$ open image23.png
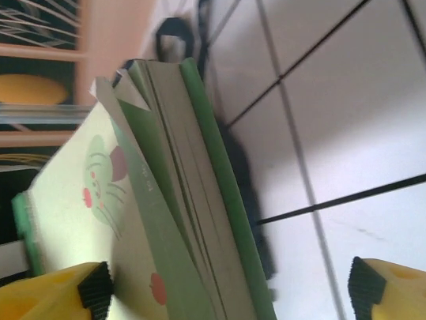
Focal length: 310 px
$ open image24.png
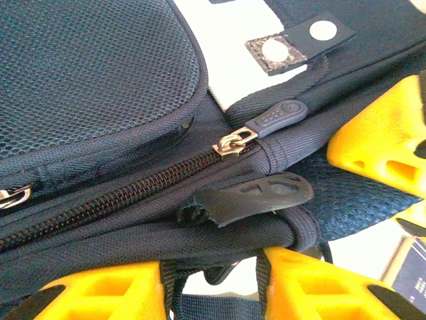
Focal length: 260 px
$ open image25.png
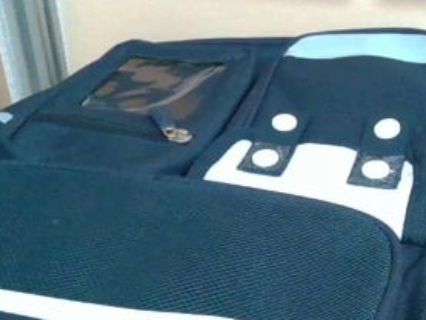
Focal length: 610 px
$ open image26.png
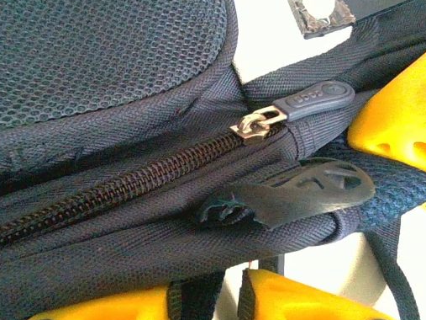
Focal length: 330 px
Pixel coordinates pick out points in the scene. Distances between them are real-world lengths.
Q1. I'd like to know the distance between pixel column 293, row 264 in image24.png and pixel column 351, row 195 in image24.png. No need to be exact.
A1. Looks like 4 cm.

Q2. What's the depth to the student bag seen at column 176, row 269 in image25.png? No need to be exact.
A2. About 23 cm.

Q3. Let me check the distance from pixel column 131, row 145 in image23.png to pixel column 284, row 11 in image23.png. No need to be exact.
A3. Approximately 19 cm.

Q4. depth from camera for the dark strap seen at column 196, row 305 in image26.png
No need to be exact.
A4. I'd say 10 cm.

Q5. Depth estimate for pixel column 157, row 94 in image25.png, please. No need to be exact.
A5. That's 41 cm.

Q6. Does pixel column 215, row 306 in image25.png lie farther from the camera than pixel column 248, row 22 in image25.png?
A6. Nope.

